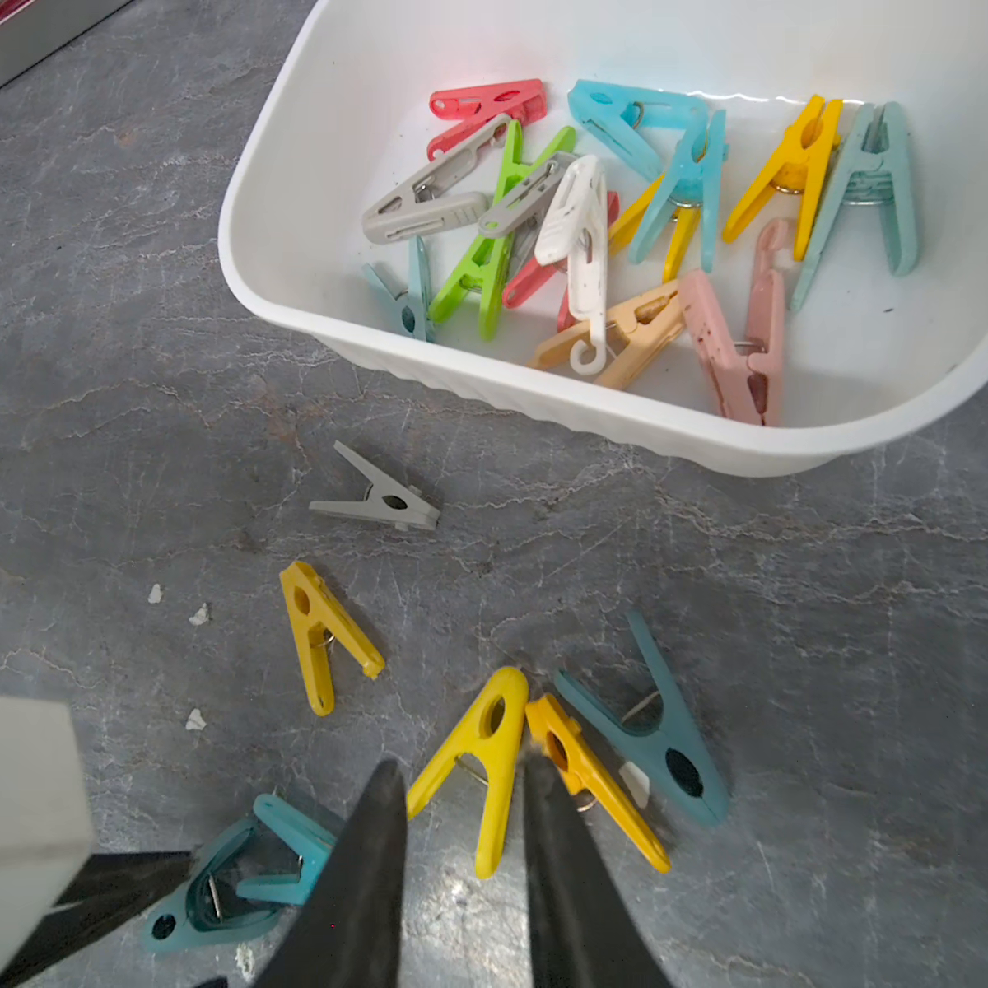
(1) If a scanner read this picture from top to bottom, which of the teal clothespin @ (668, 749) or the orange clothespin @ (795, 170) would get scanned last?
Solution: The teal clothespin.
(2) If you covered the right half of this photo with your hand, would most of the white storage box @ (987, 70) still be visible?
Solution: No.
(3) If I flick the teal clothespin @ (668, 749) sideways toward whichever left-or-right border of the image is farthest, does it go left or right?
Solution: Left.
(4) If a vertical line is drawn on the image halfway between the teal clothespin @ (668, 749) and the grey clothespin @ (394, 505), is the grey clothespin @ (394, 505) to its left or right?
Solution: Left.
